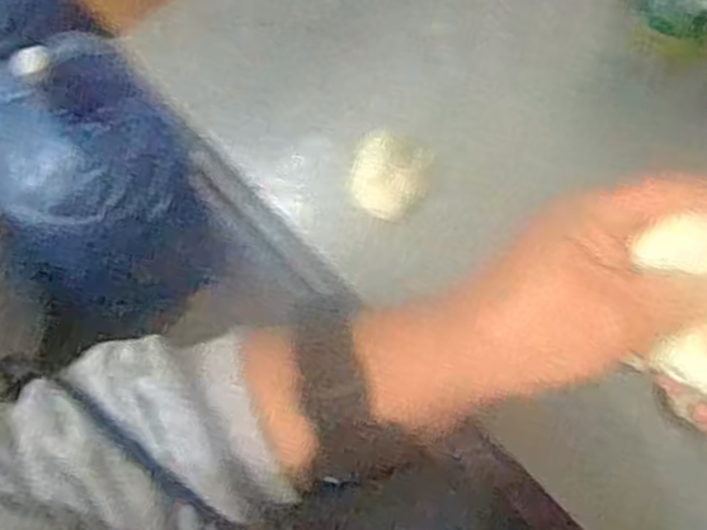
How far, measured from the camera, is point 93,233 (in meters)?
1.09

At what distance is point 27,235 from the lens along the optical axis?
3.528ft

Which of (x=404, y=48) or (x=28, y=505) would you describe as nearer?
(x=28, y=505)

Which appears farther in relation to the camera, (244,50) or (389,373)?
(244,50)

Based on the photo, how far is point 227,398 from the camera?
1.103ft

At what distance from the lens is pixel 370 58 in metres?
0.71

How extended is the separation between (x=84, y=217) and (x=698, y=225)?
87.3cm

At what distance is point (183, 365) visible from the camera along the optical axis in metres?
0.34

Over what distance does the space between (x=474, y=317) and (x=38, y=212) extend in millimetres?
847

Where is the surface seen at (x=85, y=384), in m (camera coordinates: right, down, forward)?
(-0.106, 0.047, 0.351)

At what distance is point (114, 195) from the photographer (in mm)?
1080

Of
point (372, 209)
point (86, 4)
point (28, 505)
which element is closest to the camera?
point (28, 505)

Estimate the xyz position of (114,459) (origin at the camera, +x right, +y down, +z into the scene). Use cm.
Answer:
(-8.8, 7.1, 32.7)

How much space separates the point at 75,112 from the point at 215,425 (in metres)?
0.79

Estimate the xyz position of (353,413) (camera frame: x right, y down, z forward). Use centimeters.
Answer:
(0.0, 5.7, 34.2)

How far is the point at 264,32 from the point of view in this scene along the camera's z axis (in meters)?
0.69

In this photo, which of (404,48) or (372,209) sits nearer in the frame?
(372,209)

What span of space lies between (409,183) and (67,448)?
0.35 meters

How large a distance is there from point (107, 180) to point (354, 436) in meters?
0.81

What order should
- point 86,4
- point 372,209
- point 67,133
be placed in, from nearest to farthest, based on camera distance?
point 372,209 → point 86,4 → point 67,133

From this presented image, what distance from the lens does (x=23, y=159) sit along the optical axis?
41.62 inches

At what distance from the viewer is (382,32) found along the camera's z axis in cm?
70.8

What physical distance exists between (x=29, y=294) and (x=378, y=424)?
864 mm
